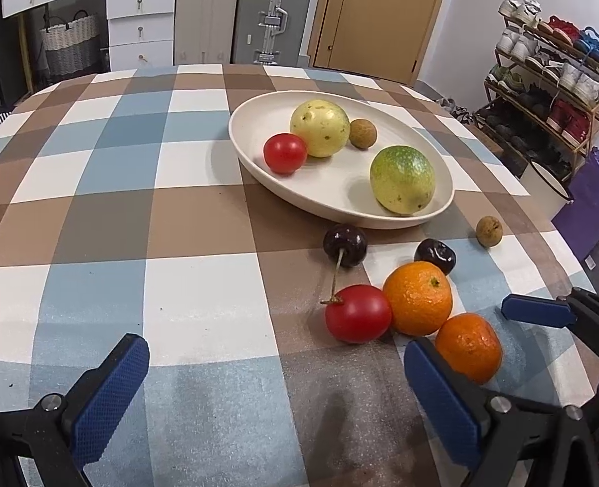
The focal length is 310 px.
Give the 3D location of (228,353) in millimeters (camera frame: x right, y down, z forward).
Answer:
(-33, 53, 137)

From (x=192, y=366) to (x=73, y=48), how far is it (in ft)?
5.664

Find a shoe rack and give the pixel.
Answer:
(549, 86)

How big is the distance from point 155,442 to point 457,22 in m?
2.616

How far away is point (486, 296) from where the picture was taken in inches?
7.79

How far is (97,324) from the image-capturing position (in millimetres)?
129

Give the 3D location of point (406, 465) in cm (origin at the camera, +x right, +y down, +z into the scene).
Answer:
(5.5, 10.7, 11.3)

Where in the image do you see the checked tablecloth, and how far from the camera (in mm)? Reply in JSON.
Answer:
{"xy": [110, 215], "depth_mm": 176}

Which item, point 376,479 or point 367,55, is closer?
point 376,479

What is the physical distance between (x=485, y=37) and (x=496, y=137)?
84.5 centimetres

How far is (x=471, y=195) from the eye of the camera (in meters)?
0.288

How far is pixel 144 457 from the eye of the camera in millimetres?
95

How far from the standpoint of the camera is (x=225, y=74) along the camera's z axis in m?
0.375

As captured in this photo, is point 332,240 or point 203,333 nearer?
point 203,333

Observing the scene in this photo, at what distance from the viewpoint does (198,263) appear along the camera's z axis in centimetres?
16.8

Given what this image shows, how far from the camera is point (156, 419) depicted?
10.8 centimetres

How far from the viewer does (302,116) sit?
22.1 centimetres

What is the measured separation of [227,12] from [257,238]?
150.0 cm

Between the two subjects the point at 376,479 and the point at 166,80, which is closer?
the point at 376,479
